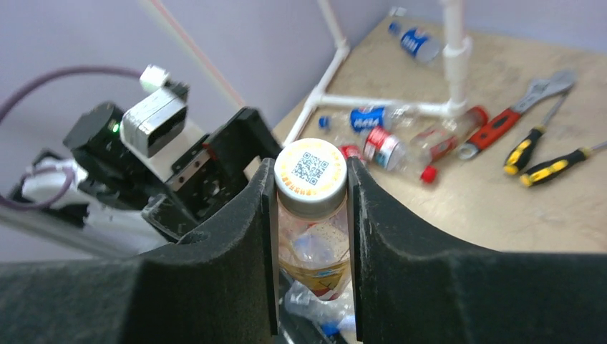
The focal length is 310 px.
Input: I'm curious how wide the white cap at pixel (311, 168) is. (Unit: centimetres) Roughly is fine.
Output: Looks like 3 centimetres.
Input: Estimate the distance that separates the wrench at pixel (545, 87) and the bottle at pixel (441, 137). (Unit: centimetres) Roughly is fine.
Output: ~21 centimetres
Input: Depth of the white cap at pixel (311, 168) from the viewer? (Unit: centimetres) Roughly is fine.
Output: I'd say 13 centimetres.
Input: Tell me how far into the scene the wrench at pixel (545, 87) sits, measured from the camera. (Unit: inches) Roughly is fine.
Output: Depth: 23 inches.
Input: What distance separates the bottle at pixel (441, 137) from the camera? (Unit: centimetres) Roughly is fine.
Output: The depth is 59 centimetres.
